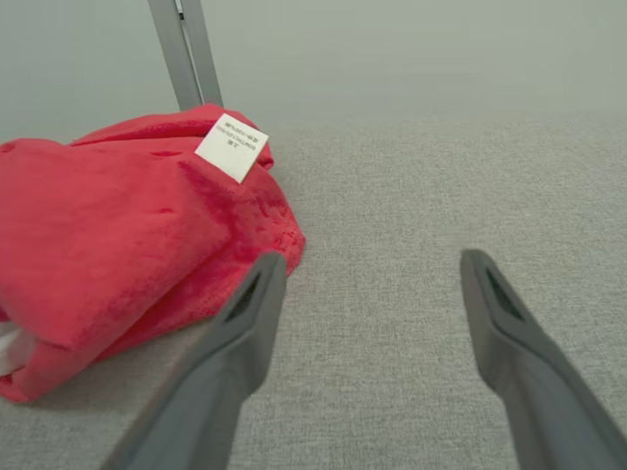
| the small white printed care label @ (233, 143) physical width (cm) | 3 |
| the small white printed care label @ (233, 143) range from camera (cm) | 22 |
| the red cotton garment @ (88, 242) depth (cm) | 17 |
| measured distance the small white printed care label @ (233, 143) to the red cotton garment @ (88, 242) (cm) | 8 |
